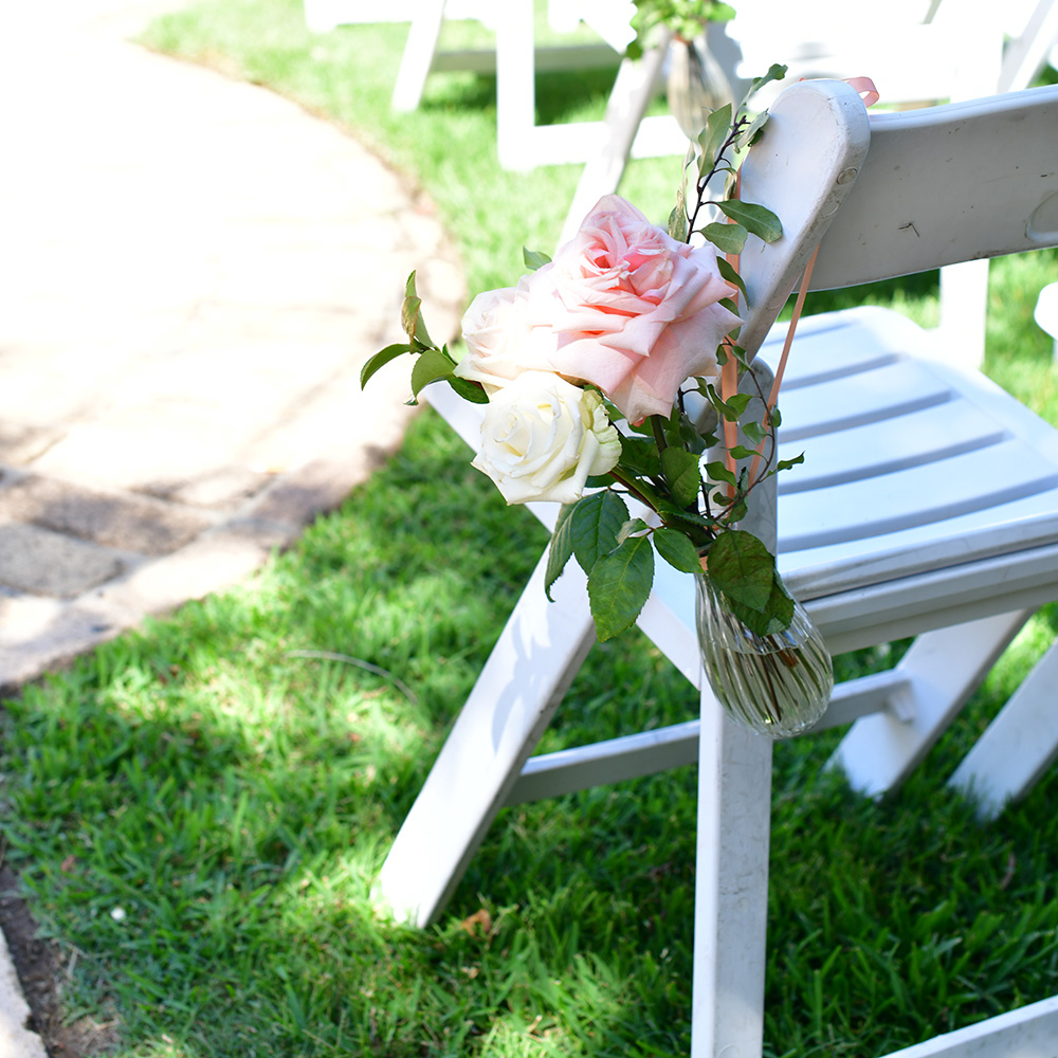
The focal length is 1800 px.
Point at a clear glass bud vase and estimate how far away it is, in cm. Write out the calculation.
Pixel: (764, 667)
Opposite edges: (696, 578), (819, 717)
Span in pixels = sqrt((819 - 696)^2 + (717 - 578)^2) = 186 px
True span ≈ 11.0 cm
Distance = focal length * true span / span in pixels = 1800 * 11.0 / 186 = 106.5 cm
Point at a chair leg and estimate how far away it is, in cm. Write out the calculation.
Pixel: (490, 746)
Opposite edges: (401, 917), (579, 568)
Span in pixels = sqrt((579 - 401)^2 + (917 - 568)^2) = 392 px
True span ≈ 30.2 cm
Distance = focal length * true span / span in pixels = 1800 * 30.2 / 392 = 138.7 cm
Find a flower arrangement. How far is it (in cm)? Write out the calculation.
Pixel: (628, 388)
Opposite edges: (620, 198), (628, 625)
Span in pixels = sqrt((628 - 620)^2 + (625 - 198)^2) = 427 px
True span ≈ 22.4 cm
Distance = focal length * true span / span in pixels = 1800 * 22.4 / 427 = 94.4 cm
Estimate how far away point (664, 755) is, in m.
1.526
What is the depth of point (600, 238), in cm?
93.5
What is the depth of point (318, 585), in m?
1.963
